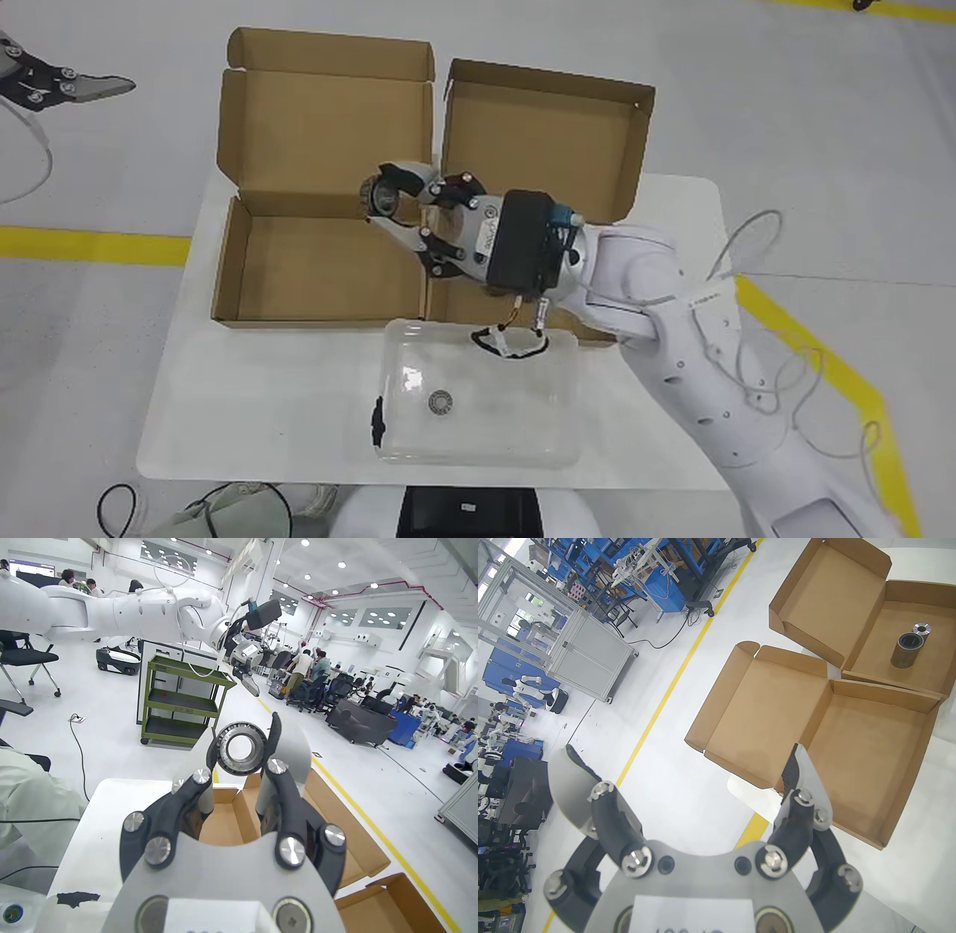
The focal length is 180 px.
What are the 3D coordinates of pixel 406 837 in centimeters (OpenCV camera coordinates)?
(147.7, 93.2, 135.7)

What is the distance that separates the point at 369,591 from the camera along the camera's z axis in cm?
451.8

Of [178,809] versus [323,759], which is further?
[323,759]

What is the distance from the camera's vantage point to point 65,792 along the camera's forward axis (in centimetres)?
51.9

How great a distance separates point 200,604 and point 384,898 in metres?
0.653

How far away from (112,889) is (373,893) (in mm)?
495

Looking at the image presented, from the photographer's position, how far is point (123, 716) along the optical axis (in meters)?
1.832

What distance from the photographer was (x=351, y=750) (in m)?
2.546

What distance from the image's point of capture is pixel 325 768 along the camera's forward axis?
6.516ft

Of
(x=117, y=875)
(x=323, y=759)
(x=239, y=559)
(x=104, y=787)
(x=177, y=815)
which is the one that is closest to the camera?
(x=177, y=815)

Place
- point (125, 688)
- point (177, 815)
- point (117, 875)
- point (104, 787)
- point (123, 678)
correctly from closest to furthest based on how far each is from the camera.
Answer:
point (177, 815), point (117, 875), point (104, 787), point (125, 688), point (123, 678)

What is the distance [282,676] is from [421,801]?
10.143ft

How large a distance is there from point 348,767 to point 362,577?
4.764 metres

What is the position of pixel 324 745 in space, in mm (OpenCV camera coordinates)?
(1289, 250, 2477)

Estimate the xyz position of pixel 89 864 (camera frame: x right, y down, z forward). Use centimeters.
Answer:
(-31.4, 30.0, 36.2)

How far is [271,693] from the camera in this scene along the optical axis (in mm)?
3928

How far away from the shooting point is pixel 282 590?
5.179 m

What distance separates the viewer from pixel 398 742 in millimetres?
3218

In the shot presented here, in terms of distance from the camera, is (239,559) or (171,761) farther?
(239,559)

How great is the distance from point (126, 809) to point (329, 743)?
2649mm

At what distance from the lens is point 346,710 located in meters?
2.757

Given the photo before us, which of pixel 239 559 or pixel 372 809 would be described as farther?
pixel 239 559

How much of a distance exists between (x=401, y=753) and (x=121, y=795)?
4117 millimetres
